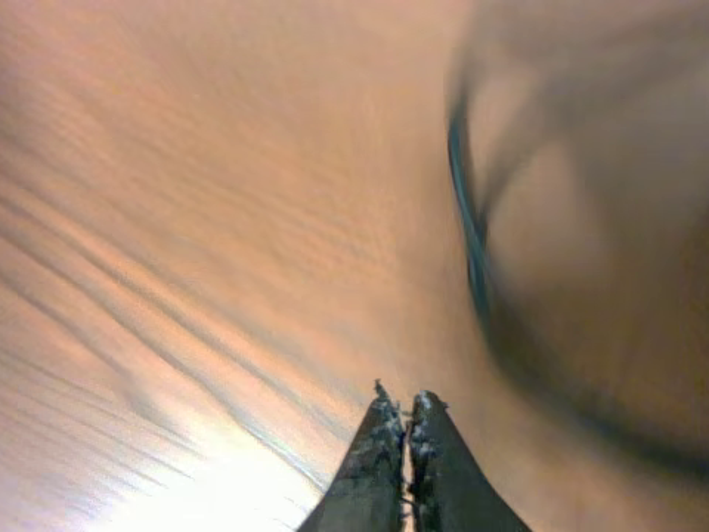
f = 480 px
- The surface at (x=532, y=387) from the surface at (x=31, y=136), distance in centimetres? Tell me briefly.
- Just about 26.2 cm.
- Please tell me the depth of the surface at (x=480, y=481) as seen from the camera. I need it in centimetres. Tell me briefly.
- Its depth is about 6.2 cm.
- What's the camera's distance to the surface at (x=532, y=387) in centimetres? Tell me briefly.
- It's 18.9 cm away.
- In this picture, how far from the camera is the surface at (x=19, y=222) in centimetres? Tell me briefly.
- Estimated at 23.3 cm.
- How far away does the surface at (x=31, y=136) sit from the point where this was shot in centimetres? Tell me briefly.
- It's 24.6 cm away.
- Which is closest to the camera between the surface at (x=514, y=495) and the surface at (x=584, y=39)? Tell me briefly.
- Going with the surface at (x=514, y=495).
